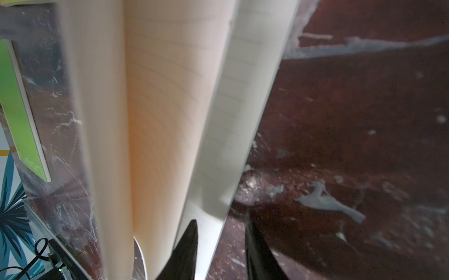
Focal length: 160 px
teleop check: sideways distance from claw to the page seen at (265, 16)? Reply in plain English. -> I'd say 1.8 cm to the right.
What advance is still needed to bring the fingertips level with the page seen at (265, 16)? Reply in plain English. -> About 1.9 cm.
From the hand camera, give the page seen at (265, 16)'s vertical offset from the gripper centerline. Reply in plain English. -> 10.1 cm up in the wrist view.
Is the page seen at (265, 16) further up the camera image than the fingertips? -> Yes.
